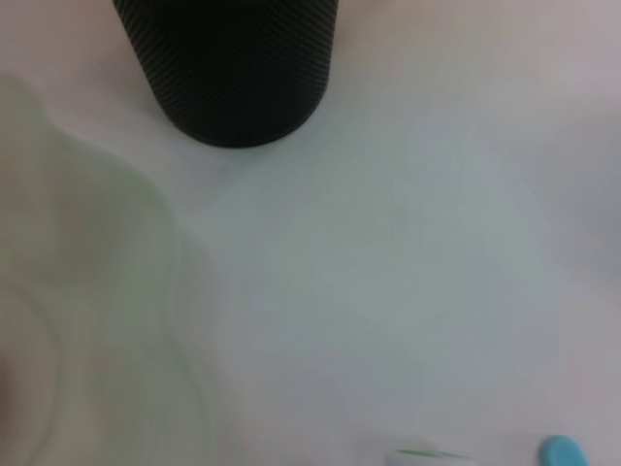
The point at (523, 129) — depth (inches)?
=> 10.5
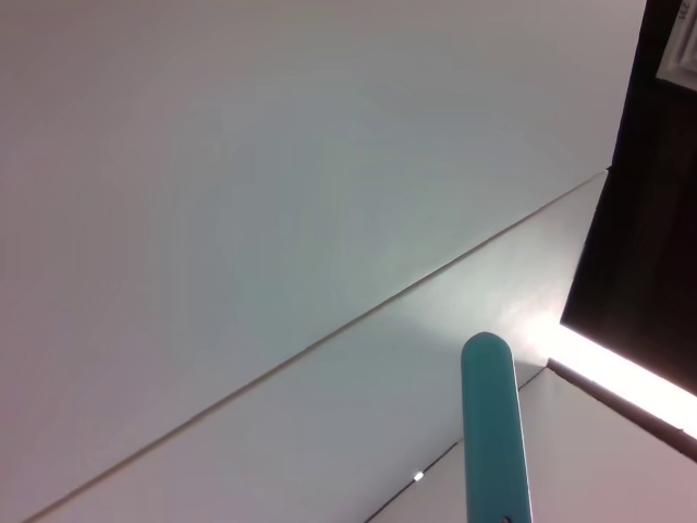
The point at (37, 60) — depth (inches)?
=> 14.0
